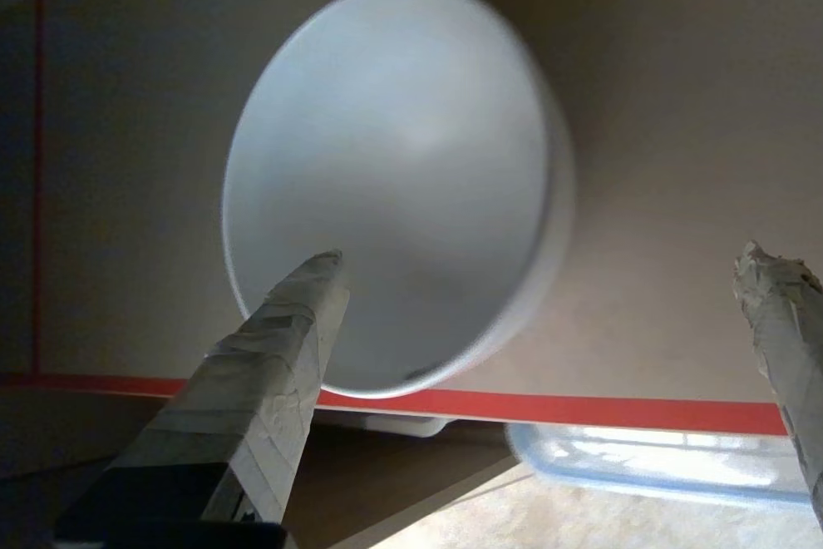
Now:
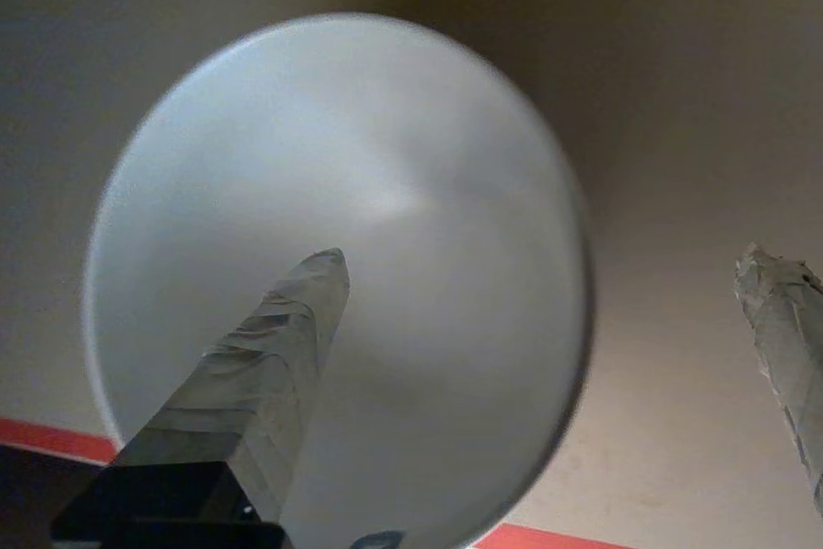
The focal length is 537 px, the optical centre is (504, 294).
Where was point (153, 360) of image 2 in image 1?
[266, 268]
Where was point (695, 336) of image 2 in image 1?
[684, 209]
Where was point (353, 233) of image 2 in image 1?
[402, 173]
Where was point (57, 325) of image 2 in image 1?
[210, 295]
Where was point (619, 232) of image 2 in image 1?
[610, 136]
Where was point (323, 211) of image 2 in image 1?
[378, 158]
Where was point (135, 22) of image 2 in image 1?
[246, 63]
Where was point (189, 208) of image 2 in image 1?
[283, 163]
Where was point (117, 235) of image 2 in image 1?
[237, 184]
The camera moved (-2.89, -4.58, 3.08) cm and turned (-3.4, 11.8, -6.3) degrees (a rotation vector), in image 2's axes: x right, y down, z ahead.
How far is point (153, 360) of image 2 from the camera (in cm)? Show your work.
Same point in image 1: (266, 268)
Lens distortion: small
Without the rotation = (266, 268) rotated by (3.4, -11.8, 6.3) degrees = (123, 194)
Parallax in y = 194 − 360 = -166 px
Pixels from centre = 194 − 294 = -100 px
Depth = (focal length × move down − pixels from centre × move ahead) / parallax = (537 × (-4.58) − (-100) × 3.08) / (-166) = (-2459.46 − (-308)) / (-166) = -2151.46 / (-166) = 13.0 cm
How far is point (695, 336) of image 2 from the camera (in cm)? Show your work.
Same point in image 1: (684, 209)
Lens distortion: small
Without the rotation = (684, 209) rotated by (3.4, -11.8, 6.3) degrees = (578, 194)
Parallax in y = 194 − 336 = -142 px
Pixels from centre = 194 − 294 = -100 px
Depth = (focal length × move down − pixels from centre × move ahead) / parallax = (537 × (-4.58) − (-100) × 3.08) / (-142) = (-2459.46 − (-308)) / (-142) = -2151.46 / (-142) = 15.2 cm
